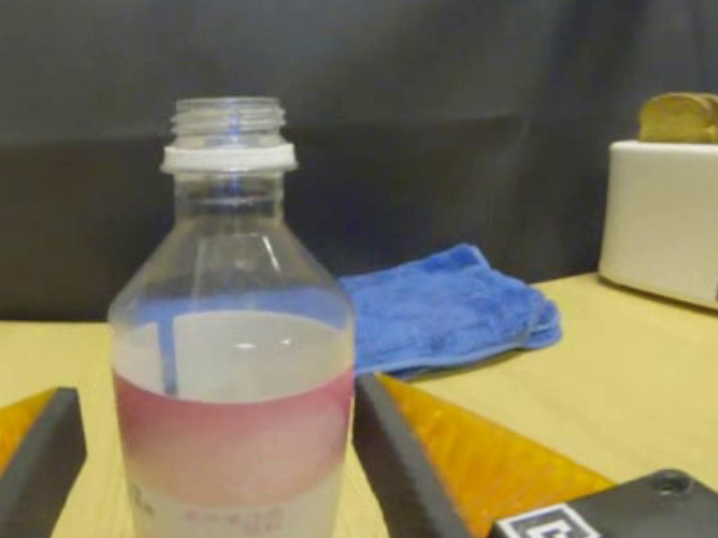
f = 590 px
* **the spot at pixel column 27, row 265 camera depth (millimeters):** 442
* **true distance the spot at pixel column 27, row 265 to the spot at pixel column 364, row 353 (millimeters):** 297
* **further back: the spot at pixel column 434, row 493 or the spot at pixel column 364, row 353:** spot at pixel column 364, row 353
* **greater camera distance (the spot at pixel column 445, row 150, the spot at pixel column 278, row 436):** spot at pixel column 445, row 150
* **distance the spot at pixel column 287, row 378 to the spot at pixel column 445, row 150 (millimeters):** 438
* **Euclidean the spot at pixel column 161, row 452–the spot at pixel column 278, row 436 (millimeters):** 28
